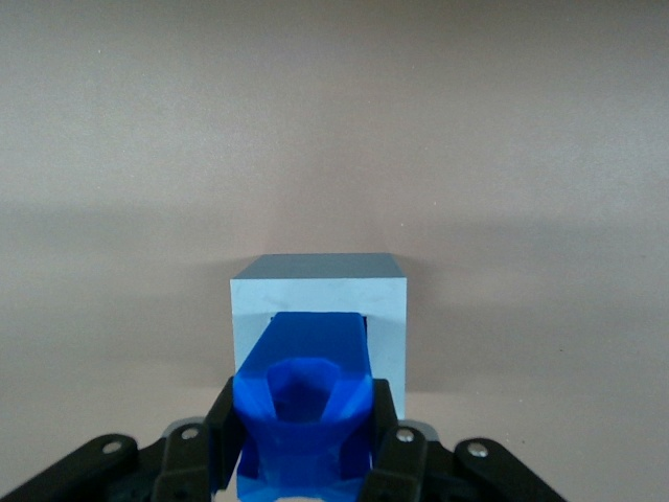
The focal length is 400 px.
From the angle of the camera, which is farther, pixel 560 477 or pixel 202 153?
pixel 560 477

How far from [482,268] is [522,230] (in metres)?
0.037

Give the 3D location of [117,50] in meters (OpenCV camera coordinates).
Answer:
(-0.145, -0.131, 0.260)

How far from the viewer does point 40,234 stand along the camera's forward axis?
28.0 cm

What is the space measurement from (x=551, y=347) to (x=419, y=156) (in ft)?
0.554

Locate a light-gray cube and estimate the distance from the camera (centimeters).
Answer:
(318, 293), 20.4 centimeters

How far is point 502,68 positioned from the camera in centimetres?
26.1

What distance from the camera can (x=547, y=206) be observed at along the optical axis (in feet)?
0.902

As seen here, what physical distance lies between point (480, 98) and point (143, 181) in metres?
0.233

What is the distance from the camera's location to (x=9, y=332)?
292 mm

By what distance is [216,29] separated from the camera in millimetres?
258

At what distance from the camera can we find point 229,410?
124 millimetres

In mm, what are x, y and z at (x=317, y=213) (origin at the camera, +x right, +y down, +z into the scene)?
(-15, -26, 277)

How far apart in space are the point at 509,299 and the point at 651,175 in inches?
4.98

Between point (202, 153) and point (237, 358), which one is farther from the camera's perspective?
point (202, 153)

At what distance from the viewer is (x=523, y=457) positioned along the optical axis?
30.5 centimetres

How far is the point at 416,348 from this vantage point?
0.957ft

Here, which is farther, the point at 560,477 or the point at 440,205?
the point at 560,477
